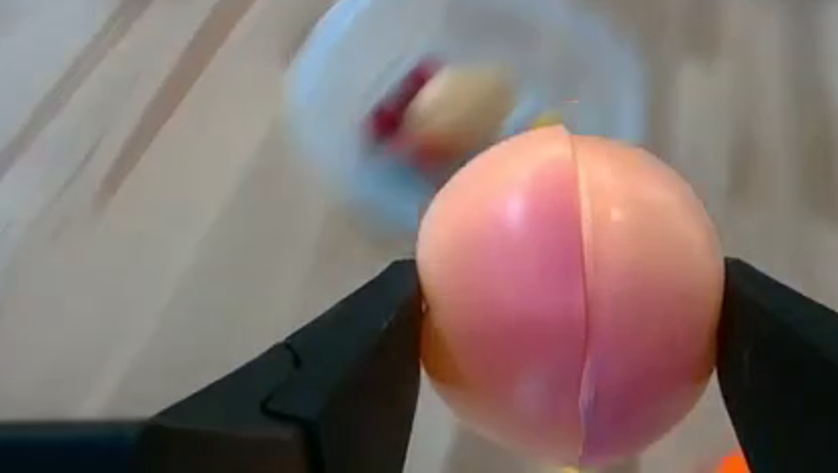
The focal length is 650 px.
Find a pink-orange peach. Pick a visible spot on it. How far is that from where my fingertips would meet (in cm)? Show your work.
Where the fingertips would meet: at (579, 296), depth ~ 11.0 cm
Pink-orange peach: at (569, 262), depth ~ 9.1 cm
Forward = object depth - fingertip depth = 9.1 - 11.0 = -1.9 cm
Right of the fingertips ~ -0.3 cm
Down from the fingertips ~ -0.8 cm
Distance = sqrt(forward**2 + right**2 + down**2) = sqrt((-1.9)**2 + (-0.3)**2 + (-0.8)**2) = 2.1 cm
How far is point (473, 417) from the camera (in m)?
0.101
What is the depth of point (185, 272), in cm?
28.5
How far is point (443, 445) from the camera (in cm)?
27.9
